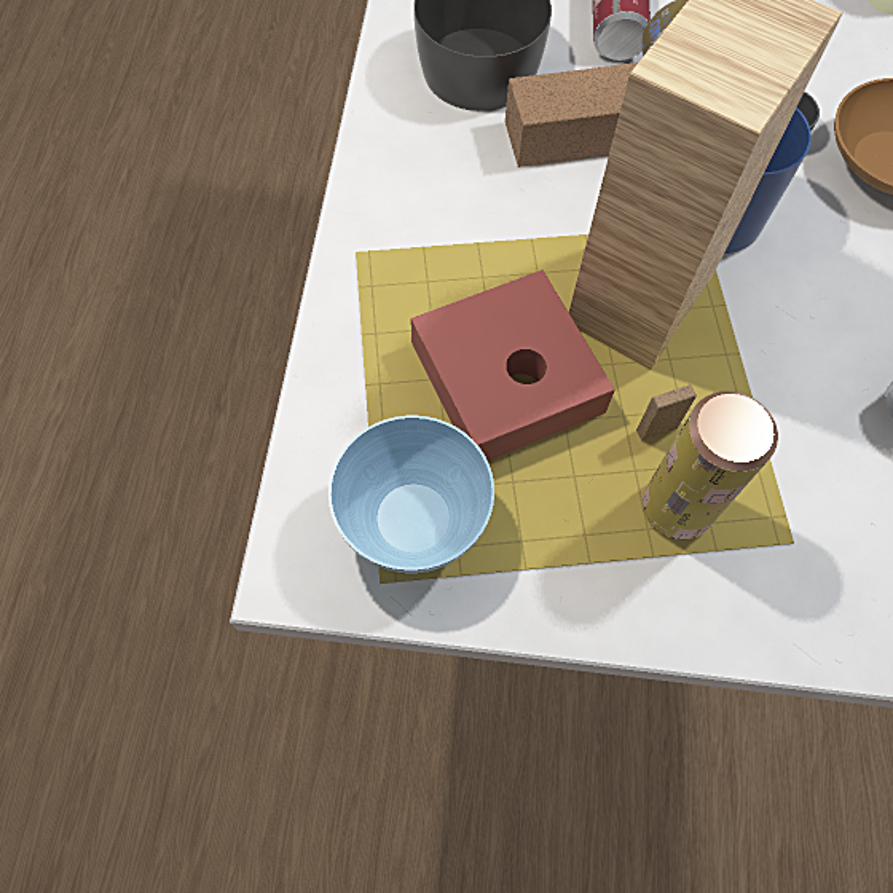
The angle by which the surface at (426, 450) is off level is 60°.
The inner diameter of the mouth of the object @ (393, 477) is 4.2 inches.
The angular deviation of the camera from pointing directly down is 25°.
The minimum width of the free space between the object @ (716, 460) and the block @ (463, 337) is 2.5 inches.
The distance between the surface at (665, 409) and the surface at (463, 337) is 6.2 inches.
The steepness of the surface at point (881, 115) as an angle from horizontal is 40°.
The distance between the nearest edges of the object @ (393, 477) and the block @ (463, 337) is 0.4 inches.
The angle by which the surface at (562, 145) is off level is 90°.
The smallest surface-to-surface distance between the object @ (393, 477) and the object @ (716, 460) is 4.4 inches.
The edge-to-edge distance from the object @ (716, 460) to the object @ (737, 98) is 3.5 inches.
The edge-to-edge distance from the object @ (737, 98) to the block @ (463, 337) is 0.4 inches.
